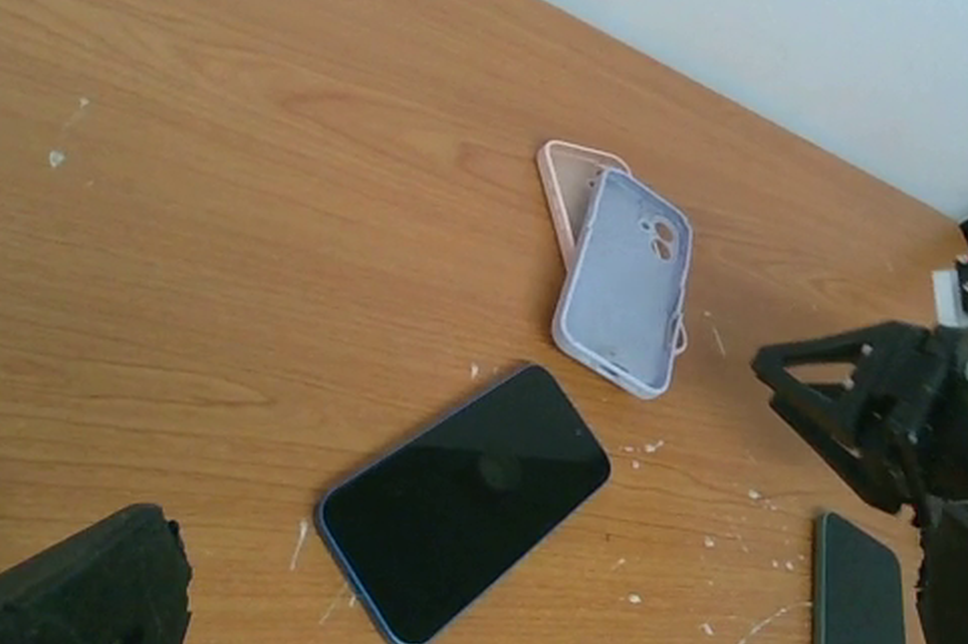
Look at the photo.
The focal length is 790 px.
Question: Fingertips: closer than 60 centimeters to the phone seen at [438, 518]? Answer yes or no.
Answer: yes

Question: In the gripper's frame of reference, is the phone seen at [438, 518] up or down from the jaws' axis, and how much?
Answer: 16.6 centimeters down

